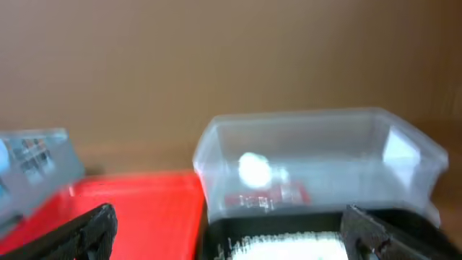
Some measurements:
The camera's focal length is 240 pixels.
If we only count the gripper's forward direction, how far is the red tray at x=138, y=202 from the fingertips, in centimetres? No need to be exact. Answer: 26 centimetres
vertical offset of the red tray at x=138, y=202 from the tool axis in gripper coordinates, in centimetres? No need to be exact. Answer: Down: 22 centimetres
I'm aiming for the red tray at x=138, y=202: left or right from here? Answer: Left
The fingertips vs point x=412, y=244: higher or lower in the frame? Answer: Higher
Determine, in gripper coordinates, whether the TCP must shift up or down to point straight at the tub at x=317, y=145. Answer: Down
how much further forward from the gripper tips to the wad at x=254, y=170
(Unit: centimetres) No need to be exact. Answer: 28 centimetres
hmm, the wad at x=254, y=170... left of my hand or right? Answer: Right
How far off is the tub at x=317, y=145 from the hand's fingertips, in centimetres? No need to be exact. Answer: 40 centimetres
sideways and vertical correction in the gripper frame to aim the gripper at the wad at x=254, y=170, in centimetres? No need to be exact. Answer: Right: 4 centimetres and down: 17 centimetres
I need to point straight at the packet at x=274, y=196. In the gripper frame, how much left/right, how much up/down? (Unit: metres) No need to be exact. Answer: Right: 0.07 metres and down: 0.18 metres
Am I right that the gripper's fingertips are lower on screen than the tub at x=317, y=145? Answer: Yes
